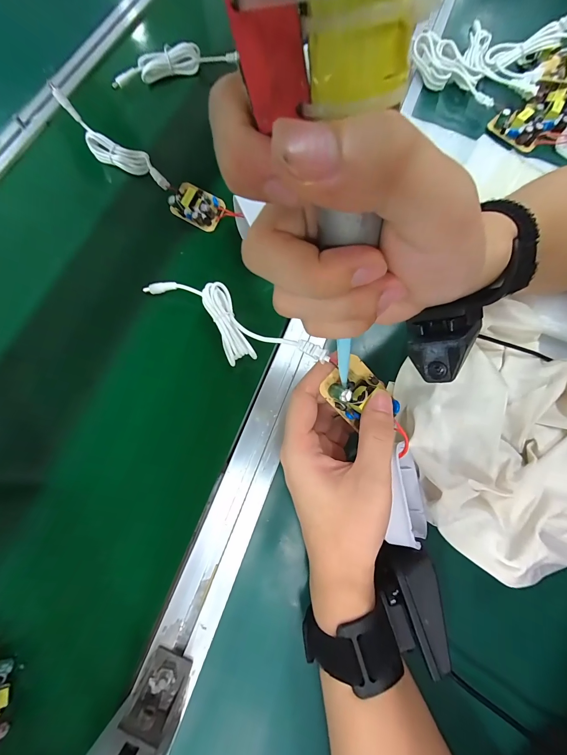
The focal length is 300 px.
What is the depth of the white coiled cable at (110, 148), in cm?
35.4
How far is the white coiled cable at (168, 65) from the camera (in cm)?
41.2
